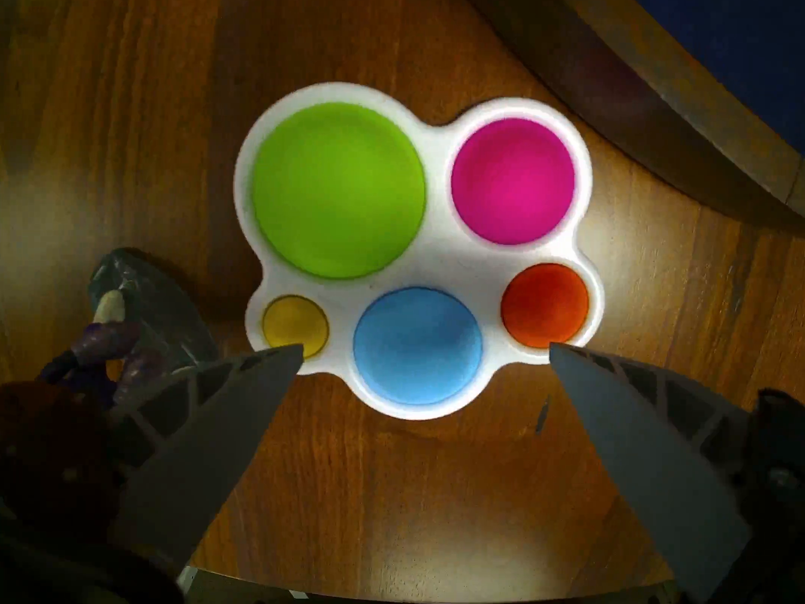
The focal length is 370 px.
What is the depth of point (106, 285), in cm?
12.6
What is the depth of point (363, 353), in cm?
13.5
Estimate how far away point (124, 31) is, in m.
0.117
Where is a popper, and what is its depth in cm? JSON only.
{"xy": [414, 245], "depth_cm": 12.8}
